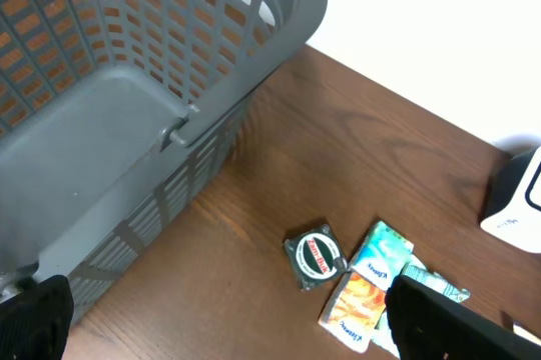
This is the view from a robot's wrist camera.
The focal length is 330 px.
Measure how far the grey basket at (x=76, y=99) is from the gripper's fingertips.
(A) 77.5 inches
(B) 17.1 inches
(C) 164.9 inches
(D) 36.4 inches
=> B
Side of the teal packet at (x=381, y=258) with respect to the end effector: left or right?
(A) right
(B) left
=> A
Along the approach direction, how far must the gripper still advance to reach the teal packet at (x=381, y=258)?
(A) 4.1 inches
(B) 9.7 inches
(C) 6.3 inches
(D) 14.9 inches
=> B
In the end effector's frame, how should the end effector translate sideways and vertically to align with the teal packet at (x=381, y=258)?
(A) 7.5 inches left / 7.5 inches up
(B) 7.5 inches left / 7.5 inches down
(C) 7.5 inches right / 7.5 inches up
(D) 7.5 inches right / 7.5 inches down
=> D
